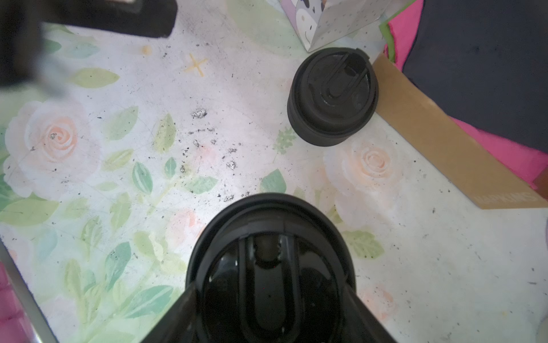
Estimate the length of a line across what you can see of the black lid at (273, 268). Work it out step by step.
True size ≈ 10.2 cm
Edges: (188, 268), (353, 268)
Apparent size = 353 - 188 = 165 px
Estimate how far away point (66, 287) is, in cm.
19.8
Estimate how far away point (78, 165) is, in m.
0.212
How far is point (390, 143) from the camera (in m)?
0.231
